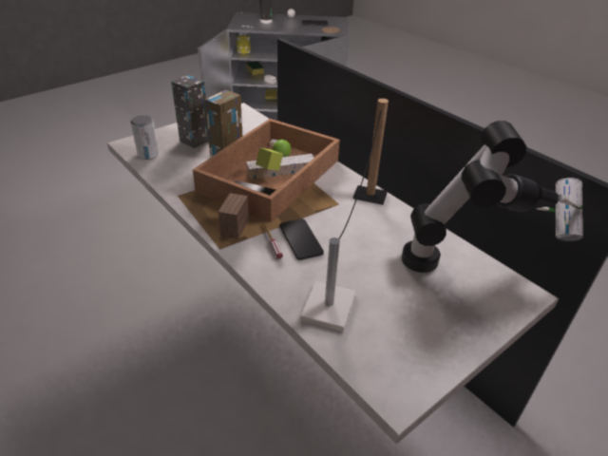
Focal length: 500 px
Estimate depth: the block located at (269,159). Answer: About 1.393 meters.
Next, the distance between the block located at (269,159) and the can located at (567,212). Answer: About 0.757 meters.
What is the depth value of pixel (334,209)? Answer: About 1.373 meters.
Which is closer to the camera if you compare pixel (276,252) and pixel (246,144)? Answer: Pixel (276,252).
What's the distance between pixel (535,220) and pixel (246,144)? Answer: About 0.854 meters.
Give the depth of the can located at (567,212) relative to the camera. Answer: About 1.097 meters.
